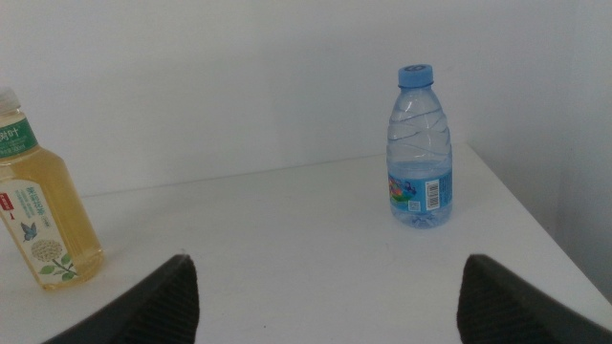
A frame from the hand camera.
Query: To move the yellow tea bottle at (45, 219) toward the frame edge it is already nearest, should the wrist yaw right or left?
Result: Right
Query: If the arm swaps the places of the blue-capped bottle at (419, 149) and the yellow tea bottle at (45, 219), which way does the blue-capped bottle at (419, 149) travel in the image, right or left?
Result: Left
Query: If tape were laid horizontally from the left edge of the picture, which would it reach using less tape, the blue-capped bottle at (419, 149) or the green label at (17, 139)?
Result: The green label
Query: With pixel rows counted downward from the top edge, which has the smaller row number, the yellow tea bottle at (45, 219) or the blue-capped bottle at (419, 149)?
Result: The blue-capped bottle
